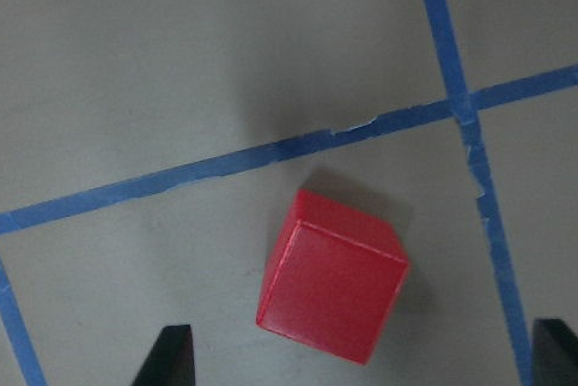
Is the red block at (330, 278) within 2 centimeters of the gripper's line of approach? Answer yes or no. Yes.
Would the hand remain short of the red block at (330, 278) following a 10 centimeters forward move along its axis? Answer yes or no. No.
